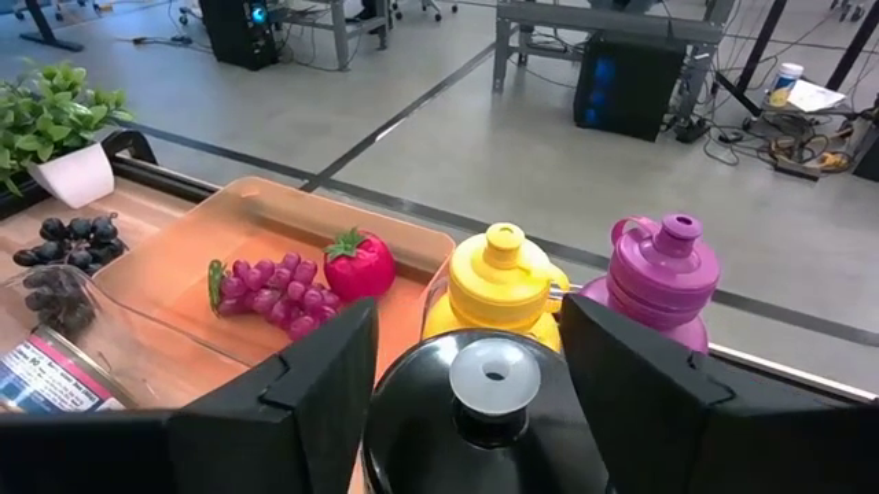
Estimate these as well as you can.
### To grab the yellow bottle near (497, 280), do I steer left or right?
Right

### how far do I still have to push forward to be even with the yellow bottle near (497, 280)
3.1 in

